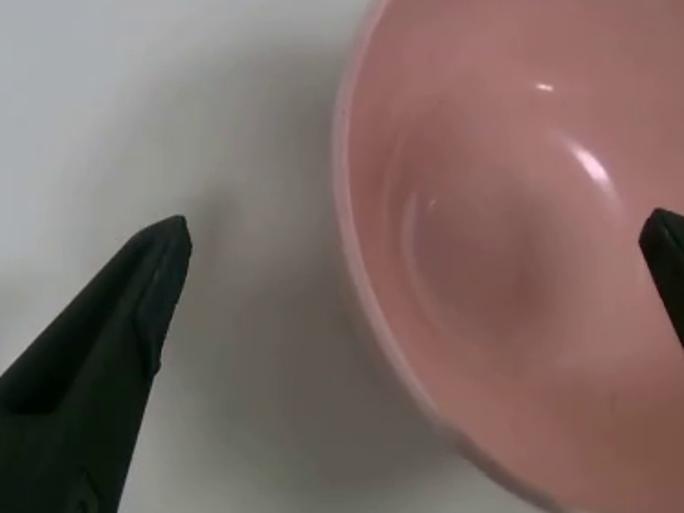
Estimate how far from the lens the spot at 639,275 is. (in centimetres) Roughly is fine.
19 centimetres.

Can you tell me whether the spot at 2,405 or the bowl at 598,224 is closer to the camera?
The spot at 2,405.

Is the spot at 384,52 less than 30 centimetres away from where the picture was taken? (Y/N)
Y.

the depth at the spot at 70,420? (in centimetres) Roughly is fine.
8 centimetres.

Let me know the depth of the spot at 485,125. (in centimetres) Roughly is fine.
20 centimetres.

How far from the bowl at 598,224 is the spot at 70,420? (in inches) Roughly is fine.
7 inches.

